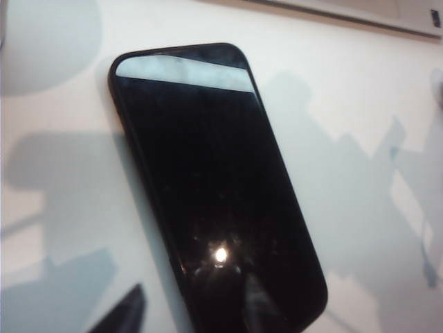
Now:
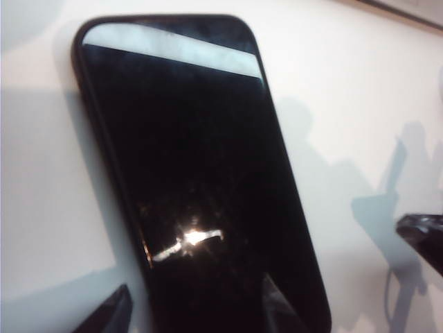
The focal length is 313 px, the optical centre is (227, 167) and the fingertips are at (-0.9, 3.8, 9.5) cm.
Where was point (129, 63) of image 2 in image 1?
[150, 87]
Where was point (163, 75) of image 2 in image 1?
[175, 96]
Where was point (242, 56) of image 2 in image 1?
[236, 74]
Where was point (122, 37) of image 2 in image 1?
[143, 67]
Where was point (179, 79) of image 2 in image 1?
[188, 98]
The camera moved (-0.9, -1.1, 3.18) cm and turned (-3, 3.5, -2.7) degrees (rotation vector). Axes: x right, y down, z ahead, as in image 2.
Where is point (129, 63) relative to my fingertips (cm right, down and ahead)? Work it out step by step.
Same point in image 1: (150, 87)
Lens distortion: small
Without the rotation = (150, 87) rotated by (3, -3.5, 2.7) degrees = (132, 64)
Shift in x = 132 - 129 = 3 px, too small to triangulate
Depth ≈ 10.7 cm
Right of the camera = (x - centre x) · depth / focal length = (129 - 227) · 10.7 / 313 = -3.4 cm
Down from the camera = (y - centre y) · depth / focal length = (63 - 167) · 10.7 / 313 = -3.6 cm
From the fingertips = (right, down, depth) - fingertips = (-3.4, -3.6, 10.7) - (-0.9, 3.8, 9.5) = (-2.5, -7.4, 1.2) cm
If I closed now, would that point be between the fingertips? no
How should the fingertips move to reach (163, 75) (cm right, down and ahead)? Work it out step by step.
Same point in image 1: (175, 96)
Lens distortion: small
Without the rotation = (175, 96) rotated by (3, -3.5, 2.7) degrees = (158, 75)
Shift in x = 158 - 163 = -5 px, too small to triangulate
Depth ≈ 11.4 cm
Right of the camera = (x - centre x) · depth / focal length = (163 - 227) · 11.4 / 313 = -2.3 cm
Down from the camera = (y - centre y) · depth / focal length = (75 - 167) · 11.4 / 313 = -3.4 cm
From the fingertips = (right, down, depth) - fingertips = (-2.3, -3.4, 11.4) - (-0.9, 3.8, 9.5) = (-1.4, -7.2, 1.9) cm
If I closed now, would that point be between the fingertips? no
